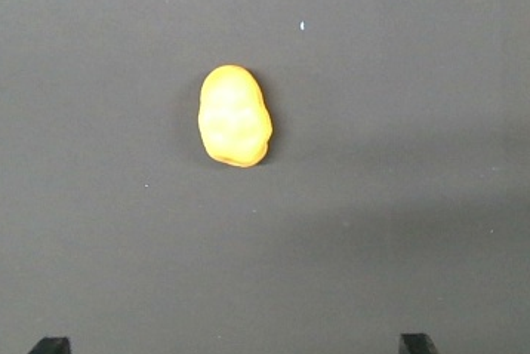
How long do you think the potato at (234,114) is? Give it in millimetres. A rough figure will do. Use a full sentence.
The length of the potato at (234,114) is about 96 millimetres.

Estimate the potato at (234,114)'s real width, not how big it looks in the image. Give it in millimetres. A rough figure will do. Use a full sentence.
A grasp on the potato at (234,114) requires a jaw opening of about 64 millimetres.

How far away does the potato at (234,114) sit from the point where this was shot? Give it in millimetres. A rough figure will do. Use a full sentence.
The potato at (234,114) is at a depth of 506 millimetres.

